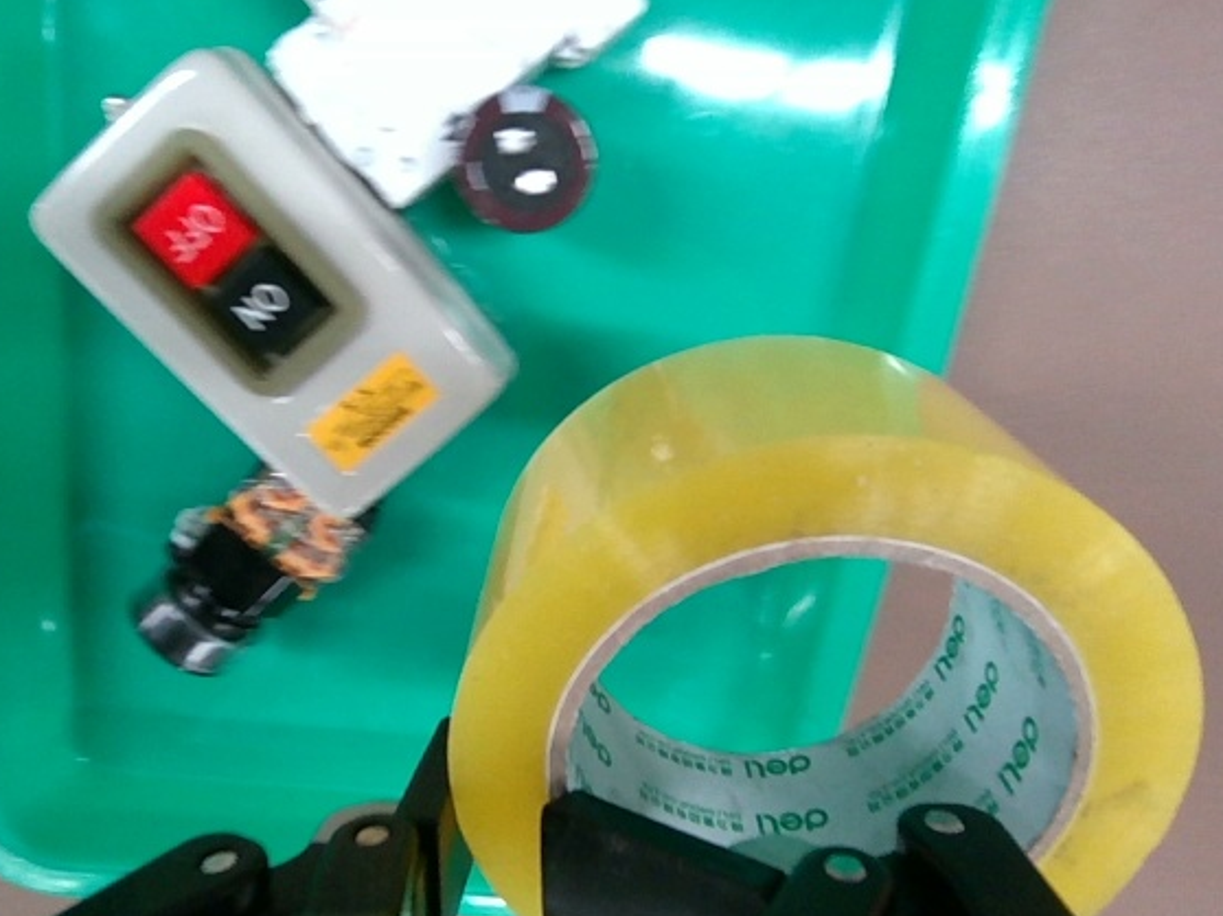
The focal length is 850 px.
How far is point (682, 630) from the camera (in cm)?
27.6
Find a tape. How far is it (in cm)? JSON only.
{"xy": [746, 456], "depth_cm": 10.4}
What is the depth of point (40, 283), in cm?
22.3
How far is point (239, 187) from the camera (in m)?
0.177
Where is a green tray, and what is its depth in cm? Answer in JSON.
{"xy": [805, 112], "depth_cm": 22.8}
